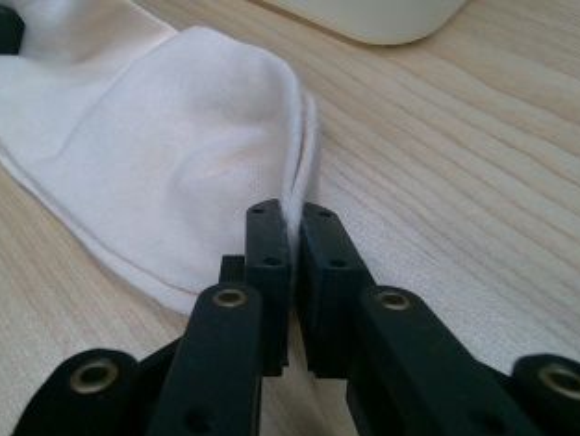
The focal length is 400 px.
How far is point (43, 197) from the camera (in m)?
0.130
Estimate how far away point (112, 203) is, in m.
0.122
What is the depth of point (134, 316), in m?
0.110
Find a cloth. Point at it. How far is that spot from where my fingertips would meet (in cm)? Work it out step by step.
Where the fingertips would meet: at (286, 245), depth ≈ 11.2 cm
Cloth: at (145, 121), depth ≈ 13.7 cm
Forward = object depth - fingertip depth = 13.7 - 11.2 = 2.5 cm
Right of the fingertips ≈ -4.6 cm
Down from the fingertips ≈ -4.1 cm
Total distance = sqrt(forward^2 + right^2 + down^2) = sqrt(2.5^2 + (-4.6)^2 + (-4.1)^2) = 6.6 cm
